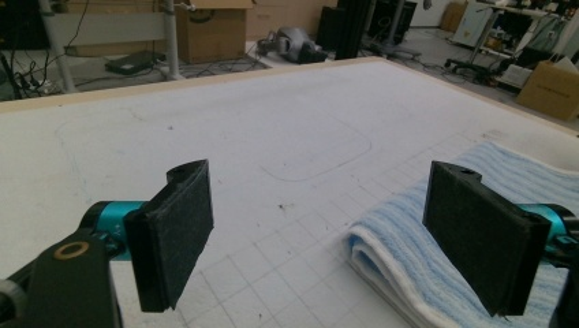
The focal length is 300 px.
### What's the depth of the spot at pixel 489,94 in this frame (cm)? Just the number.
275.5

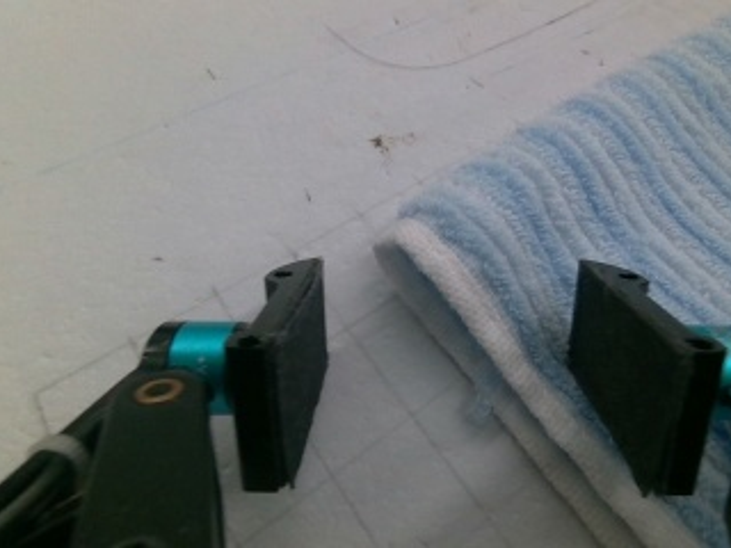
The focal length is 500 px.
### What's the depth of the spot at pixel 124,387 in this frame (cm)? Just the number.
6.8

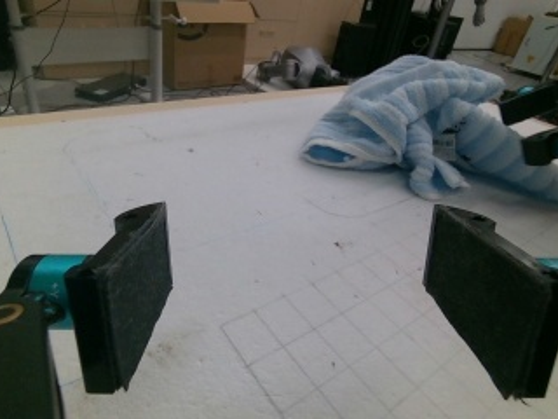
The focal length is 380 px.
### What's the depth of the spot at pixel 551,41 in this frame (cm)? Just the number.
364.0

